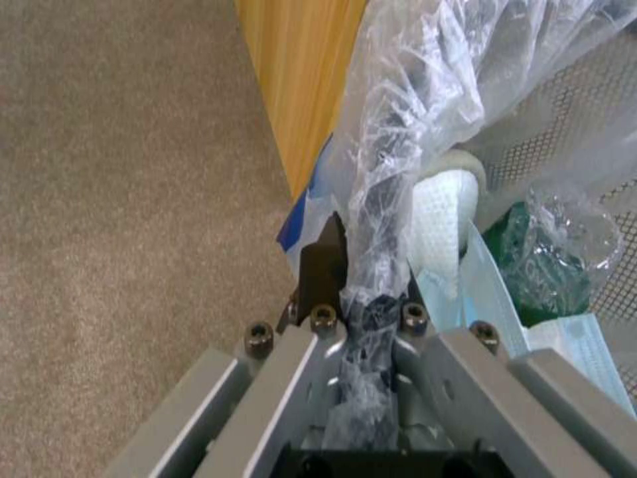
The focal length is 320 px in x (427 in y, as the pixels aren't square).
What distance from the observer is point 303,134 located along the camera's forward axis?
0.46m

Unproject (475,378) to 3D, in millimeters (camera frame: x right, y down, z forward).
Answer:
(37, 24, 76)

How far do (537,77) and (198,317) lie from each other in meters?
0.40

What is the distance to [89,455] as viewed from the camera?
1.140ft

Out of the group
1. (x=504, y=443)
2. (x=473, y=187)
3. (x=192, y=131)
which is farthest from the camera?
(x=192, y=131)

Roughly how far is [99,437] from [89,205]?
0.23 m

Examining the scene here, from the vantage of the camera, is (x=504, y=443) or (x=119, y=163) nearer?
(x=504, y=443)

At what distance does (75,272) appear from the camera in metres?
0.40

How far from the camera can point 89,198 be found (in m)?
0.44

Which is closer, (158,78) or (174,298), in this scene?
(174,298)

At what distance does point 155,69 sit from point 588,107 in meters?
0.58

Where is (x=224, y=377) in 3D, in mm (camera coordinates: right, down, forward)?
(-24, 26, 83)

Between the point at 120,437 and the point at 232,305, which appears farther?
the point at 232,305

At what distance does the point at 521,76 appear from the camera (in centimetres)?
15.0

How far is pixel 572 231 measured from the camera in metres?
0.21

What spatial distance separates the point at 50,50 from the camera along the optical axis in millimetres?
500

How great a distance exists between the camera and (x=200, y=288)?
436mm

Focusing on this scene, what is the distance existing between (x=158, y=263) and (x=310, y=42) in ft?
0.97

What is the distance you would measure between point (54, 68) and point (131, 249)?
0.27 meters

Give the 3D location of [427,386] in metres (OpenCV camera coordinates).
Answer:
(0.032, 0.032, 0.095)

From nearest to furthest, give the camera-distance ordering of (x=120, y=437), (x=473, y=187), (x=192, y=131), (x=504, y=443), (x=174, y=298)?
(x=504, y=443), (x=473, y=187), (x=120, y=437), (x=174, y=298), (x=192, y=131)

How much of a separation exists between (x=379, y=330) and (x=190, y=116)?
19.93 inches

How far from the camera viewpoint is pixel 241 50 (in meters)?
0.60
